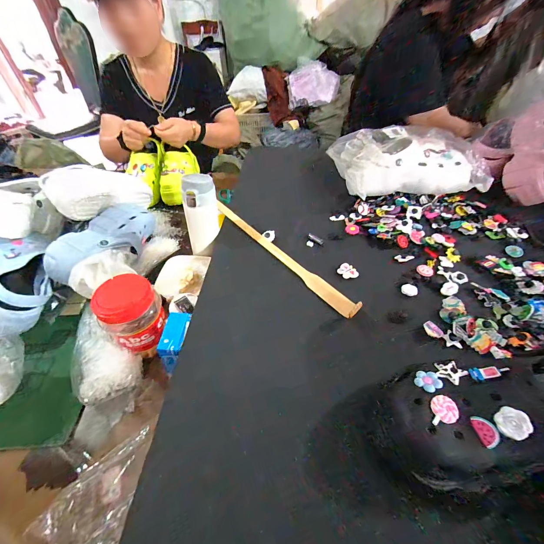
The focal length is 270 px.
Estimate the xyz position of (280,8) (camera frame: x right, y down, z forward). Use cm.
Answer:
(7.0, -206.6, 208.6)

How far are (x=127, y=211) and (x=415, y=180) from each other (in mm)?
653

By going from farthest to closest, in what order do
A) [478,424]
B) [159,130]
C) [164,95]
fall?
[164,95] → [159,130] → [478,424]

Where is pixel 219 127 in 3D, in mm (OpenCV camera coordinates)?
(-191, -529, 972)

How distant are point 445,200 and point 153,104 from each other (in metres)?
0.990

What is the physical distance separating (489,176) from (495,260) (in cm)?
22.1

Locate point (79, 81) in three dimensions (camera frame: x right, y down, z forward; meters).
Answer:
(-1.426, -1.407, 1.972)

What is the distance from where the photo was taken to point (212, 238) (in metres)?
0.552

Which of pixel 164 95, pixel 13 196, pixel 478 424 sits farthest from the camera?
pixel 164 95

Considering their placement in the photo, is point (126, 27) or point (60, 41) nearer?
point (126, 27)

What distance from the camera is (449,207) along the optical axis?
0.577 metres

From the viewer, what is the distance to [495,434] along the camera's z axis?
8.84 inches

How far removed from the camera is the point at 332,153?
0.729 metres

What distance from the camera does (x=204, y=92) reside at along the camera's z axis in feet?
3.226

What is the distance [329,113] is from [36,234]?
212.7 centimetres

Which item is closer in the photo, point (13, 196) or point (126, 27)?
point (13, 196)

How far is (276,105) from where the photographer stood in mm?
2127

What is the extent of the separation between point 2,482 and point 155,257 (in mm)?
411

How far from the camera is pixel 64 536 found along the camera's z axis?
0.303 m

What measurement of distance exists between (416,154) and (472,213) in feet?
0.568

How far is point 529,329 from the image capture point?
1.232 ft

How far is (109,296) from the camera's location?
41.1 cm

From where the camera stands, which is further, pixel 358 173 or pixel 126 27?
pixel 126 27
